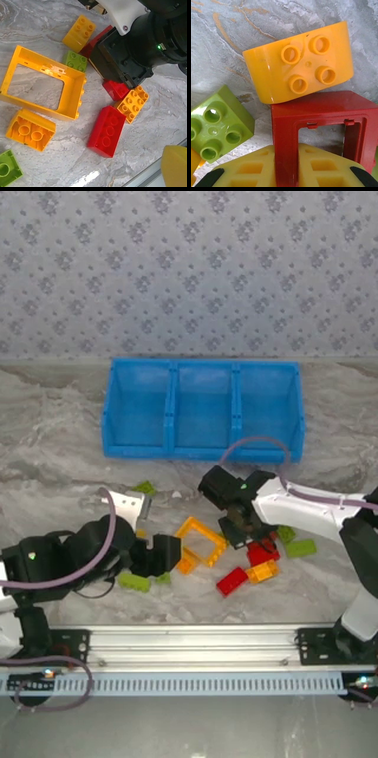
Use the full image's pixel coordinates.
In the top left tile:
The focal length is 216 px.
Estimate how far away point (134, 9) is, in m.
0.227
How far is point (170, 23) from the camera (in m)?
0.179
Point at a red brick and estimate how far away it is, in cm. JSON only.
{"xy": [105, 131], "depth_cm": 29.1}
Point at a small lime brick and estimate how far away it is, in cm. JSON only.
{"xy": [3, 169], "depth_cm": 22.6}
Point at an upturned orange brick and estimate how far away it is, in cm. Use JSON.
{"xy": [31, 131], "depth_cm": 24.5}
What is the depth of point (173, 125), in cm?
37.9
